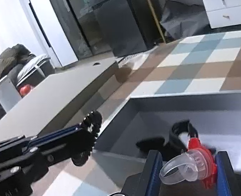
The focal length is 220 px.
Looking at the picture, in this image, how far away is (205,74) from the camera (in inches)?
14.93

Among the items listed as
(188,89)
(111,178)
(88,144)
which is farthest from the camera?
(188,89)

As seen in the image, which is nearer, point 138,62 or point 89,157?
point 89,157

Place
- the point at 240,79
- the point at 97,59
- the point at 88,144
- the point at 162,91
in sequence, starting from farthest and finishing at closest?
the point at 97,59
the point at 162,91
the point at 240,79
the point at 88,144

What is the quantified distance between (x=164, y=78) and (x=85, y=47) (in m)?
2.654

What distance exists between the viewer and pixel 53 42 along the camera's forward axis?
3235 millimetres

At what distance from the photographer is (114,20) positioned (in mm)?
2207

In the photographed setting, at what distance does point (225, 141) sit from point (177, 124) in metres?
0.066

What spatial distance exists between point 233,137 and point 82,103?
1.070 feet

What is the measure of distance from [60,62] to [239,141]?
11.434 ft

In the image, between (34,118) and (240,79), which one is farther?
(34,118)

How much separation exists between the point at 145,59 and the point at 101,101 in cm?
18.6

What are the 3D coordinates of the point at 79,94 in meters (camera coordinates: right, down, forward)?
(-0.090, -0.006, 0.469)

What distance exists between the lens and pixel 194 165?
0.328ft

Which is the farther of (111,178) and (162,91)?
(162,91)

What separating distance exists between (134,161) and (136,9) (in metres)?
2.068

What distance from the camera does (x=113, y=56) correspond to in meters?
2.572

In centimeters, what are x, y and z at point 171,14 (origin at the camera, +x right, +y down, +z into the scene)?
(45.7, -81.5, 199.2)

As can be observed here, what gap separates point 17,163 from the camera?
13.3 cm

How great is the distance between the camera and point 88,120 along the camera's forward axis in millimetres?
184

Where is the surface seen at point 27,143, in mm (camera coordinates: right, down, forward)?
(-92, 41, 194)

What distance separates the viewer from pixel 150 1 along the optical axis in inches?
79.19

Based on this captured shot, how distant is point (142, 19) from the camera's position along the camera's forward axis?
2.087m
